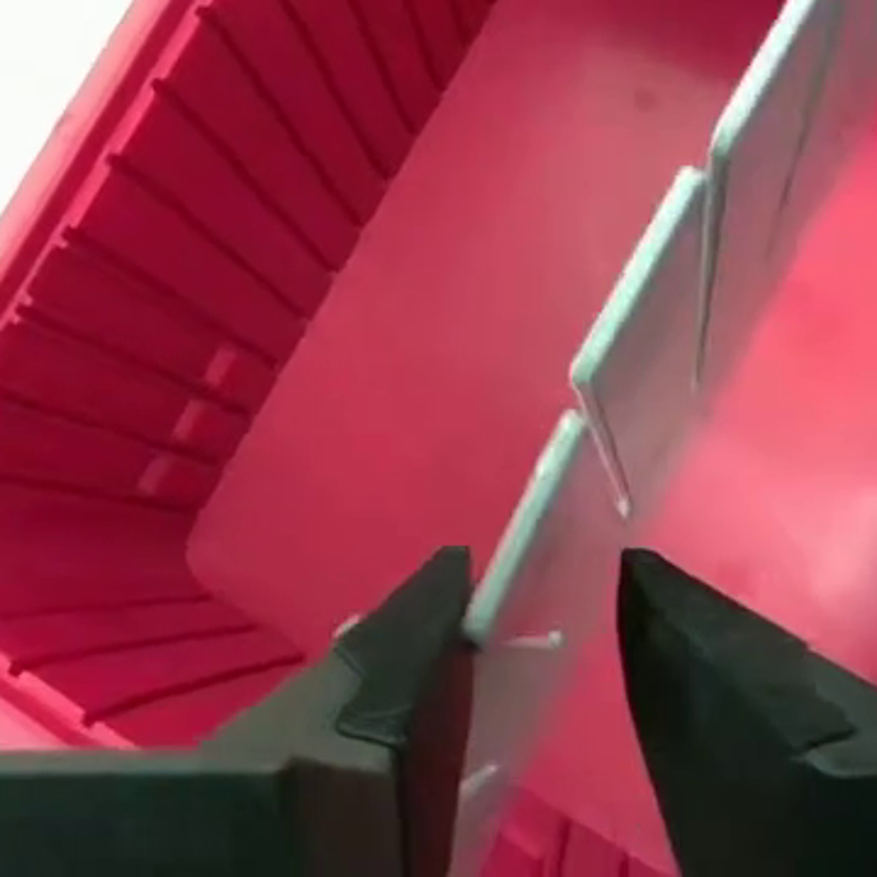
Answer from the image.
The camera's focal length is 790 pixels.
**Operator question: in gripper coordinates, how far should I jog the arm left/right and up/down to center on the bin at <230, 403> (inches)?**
5.6 inches left, 2.7 inches down

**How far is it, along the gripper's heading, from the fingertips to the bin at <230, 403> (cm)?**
31.1 centimetres

